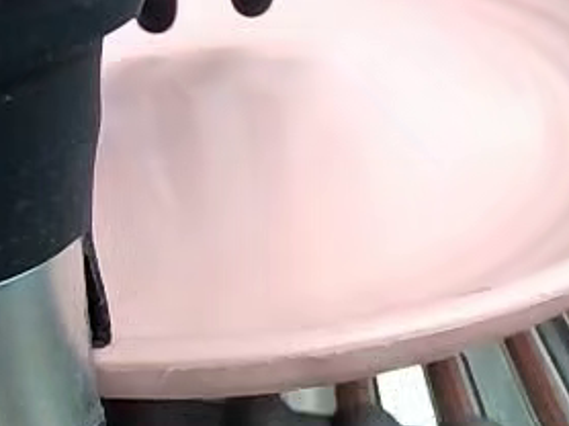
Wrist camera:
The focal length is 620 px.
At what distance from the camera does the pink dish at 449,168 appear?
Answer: Around 0.155 m.
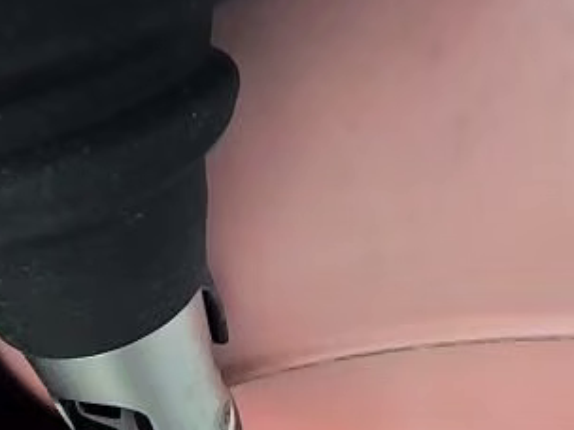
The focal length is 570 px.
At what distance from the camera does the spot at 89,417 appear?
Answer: Around 0.091 m.
